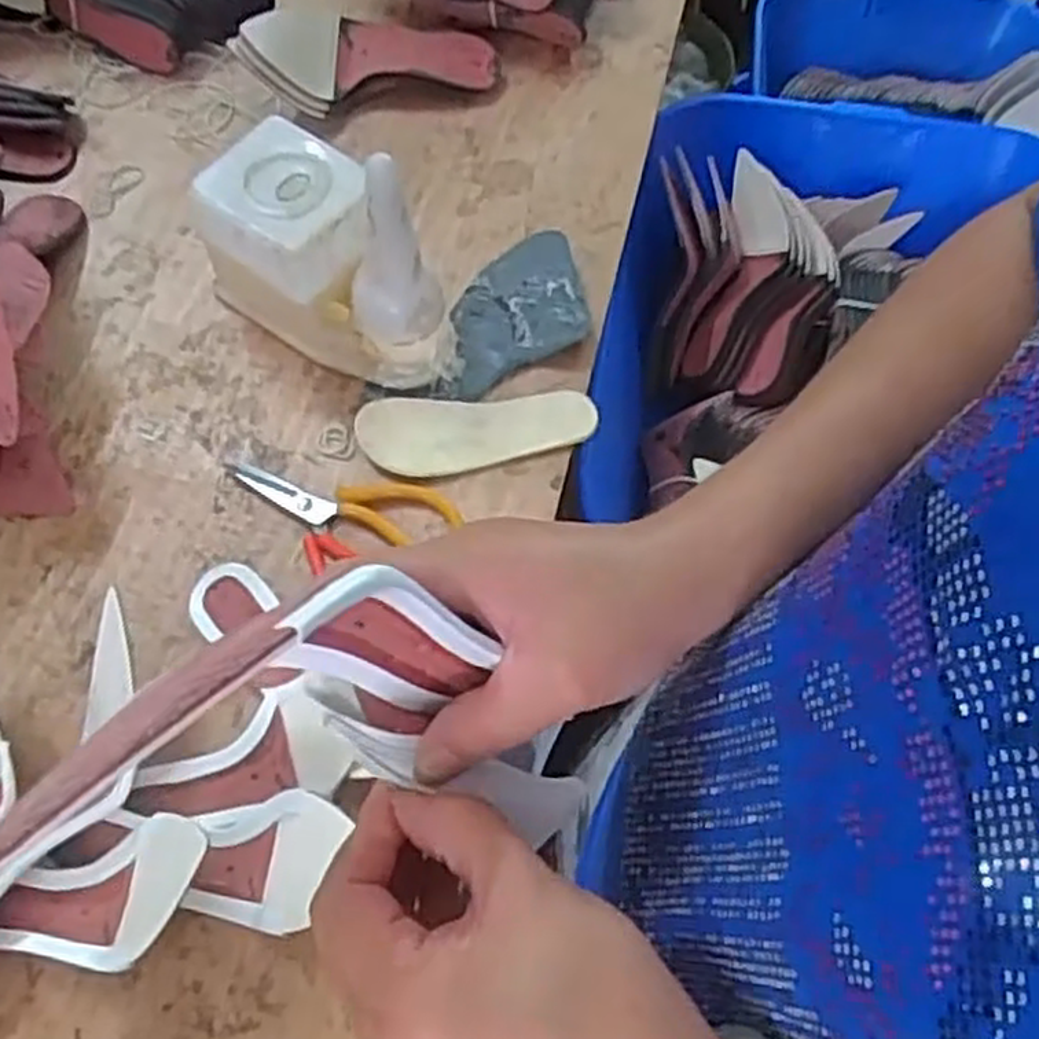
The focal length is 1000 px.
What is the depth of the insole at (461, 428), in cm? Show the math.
Opposite edges: (354, 438), (597, 427)
True size ≈ 18.9 cm
Size in pixels = √((597 − 354)² + (438 − 427)²) = 243 px
Depth = focal length × true size ÷ size in pixels = 1000 × 18.9 ÷ 243 = 77.8 cm
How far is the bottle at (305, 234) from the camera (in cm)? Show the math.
Opposite edges: (200, 172), (436, 376)
True size ≈ 23.7 cm
Size in pixels = √((436 − 200)² + (376 − 172)²) = 312 px
Depth = focal length × true size ÷ size in pixels = 1000 × 23.7 ÷ 312 = 76.0 cm
